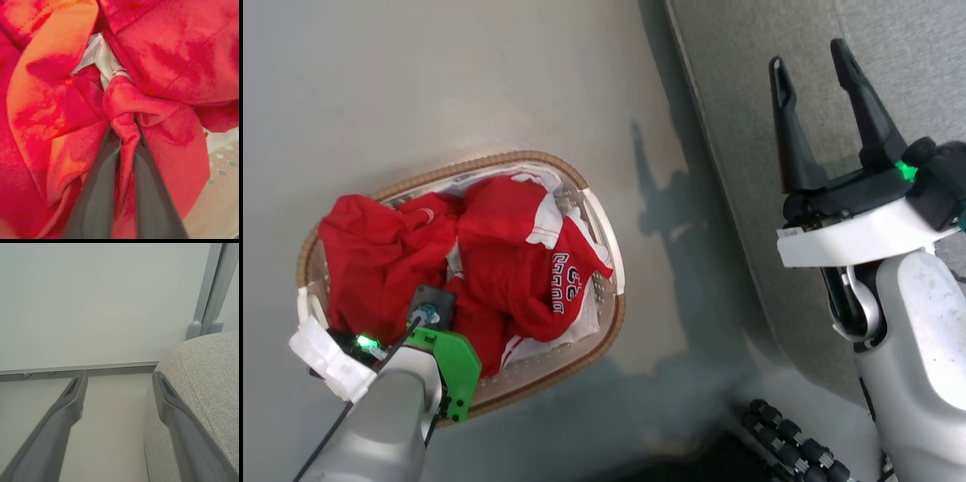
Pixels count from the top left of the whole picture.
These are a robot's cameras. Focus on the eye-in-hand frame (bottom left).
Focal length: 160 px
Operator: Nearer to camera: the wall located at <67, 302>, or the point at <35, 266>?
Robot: The point at <35, 266> is closer to the camera.
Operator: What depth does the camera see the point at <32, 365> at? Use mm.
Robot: Around 602 mm.
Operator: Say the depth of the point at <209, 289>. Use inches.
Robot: The depth is 18.0 in.
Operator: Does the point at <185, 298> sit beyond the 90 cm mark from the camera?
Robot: no
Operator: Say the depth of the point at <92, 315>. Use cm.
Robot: About 48.7 cm.
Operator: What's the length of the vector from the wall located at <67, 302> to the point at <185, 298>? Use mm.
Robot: I'd say 340 mm.
